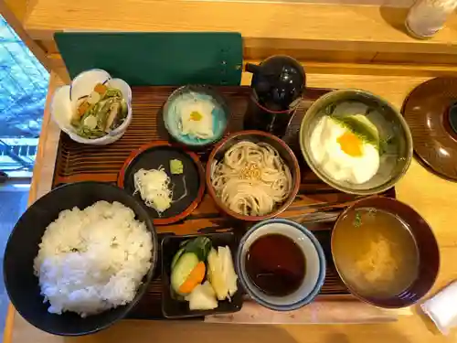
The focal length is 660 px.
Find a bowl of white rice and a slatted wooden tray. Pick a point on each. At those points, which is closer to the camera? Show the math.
Bowl of white rice: pixel (80, 258), depth ≈ 65.9 cm
Slatted wooden tray: pixel (207, 216), depth ≈ 73.0 cm
Compare the depths: 65.9 < 73.0
Closer: bowl of white rice
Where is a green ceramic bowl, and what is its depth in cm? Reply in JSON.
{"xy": [385, 129], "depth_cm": 74.2}
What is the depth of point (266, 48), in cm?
77.0
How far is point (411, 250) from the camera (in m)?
0.717
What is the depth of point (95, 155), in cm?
74.9
